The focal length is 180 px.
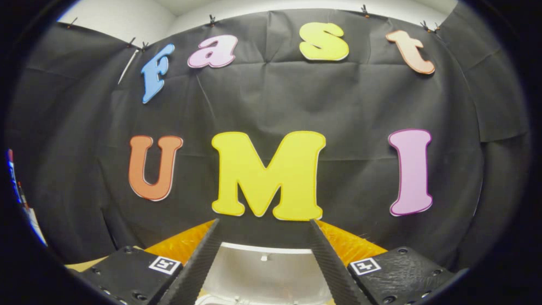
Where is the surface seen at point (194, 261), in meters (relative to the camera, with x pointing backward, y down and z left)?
(-0.080, 0.077, 0.047)

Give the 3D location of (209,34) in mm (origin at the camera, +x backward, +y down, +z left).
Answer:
(-603, -627, 289)

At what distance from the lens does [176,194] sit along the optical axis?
1.736 ft

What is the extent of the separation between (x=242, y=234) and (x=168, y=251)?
1.507 ft

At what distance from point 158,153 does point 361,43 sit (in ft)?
2.995

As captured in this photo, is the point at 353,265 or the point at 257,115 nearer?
the point at 353,265

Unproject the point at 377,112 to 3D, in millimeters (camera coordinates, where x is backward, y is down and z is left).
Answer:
(-450, -137, -329)

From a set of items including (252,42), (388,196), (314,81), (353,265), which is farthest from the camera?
(252,42)

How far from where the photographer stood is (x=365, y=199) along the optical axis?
41.9 centimetres

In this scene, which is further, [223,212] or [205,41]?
[205,41]

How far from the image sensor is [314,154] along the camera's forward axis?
46.4 cm

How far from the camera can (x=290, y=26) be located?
537 mm

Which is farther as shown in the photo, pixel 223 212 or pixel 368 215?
pixel 223 212

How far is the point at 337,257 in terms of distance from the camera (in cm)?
8.4

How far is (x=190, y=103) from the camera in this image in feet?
1.857

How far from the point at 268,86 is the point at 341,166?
354 millimetres

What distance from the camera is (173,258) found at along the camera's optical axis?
0.253 feet

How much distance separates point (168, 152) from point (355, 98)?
0.666m

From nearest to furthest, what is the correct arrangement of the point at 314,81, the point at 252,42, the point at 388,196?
the point at 388,196 → the point at 314,81 → the point at 252,42

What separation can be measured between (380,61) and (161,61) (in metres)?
0.976

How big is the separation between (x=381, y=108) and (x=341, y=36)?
1.193 feet

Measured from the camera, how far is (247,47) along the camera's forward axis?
1.837 feet

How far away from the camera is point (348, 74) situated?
481 mm
